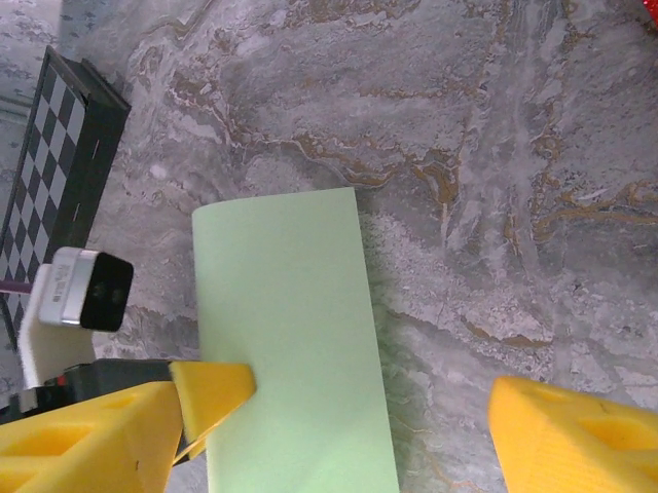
Guess how far the sheet @ column 293, row 340 is from the lens. No need to be exact. Spell it out.

twenty centimetres

Going by depth from the camera, is the surface at column 254, row 161 the nearer one relative to the surface at column 484, row 458? Yes or no?

no

I want to know how far the surface at column 199, row 395 is from the camera. No need to be exact. Spell it out.

seventeen centimetres

I'd like to know which is nearer the camera: the surface at column 131, row 202 or the surface at column 600, row 66.

the surface at column 600, row 66

How far off is the surface at column 110, row 380 from whoever took this picture? No need to be exact. Spell it out.

seventeen centimetres

